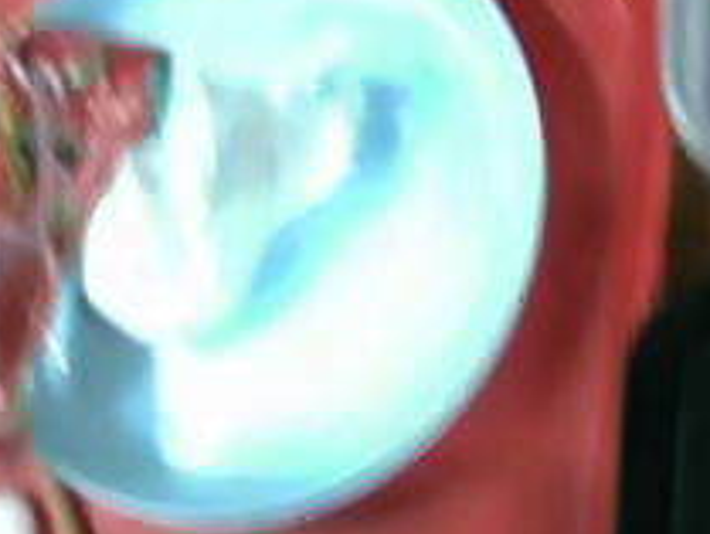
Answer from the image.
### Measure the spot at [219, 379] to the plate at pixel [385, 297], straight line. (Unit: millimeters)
It's about 56 mm.

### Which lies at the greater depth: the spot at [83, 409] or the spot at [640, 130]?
I'd go with the spot at [83, 409].

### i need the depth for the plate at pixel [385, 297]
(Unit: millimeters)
I'd estimate 310 mm.

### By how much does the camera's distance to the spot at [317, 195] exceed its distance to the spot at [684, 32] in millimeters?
The spot at [317, 195] is 128 mm farther back.

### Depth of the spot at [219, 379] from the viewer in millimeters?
It's about 325 mm away.

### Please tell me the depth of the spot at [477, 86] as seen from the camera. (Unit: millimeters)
Somewhere near 296 mm.

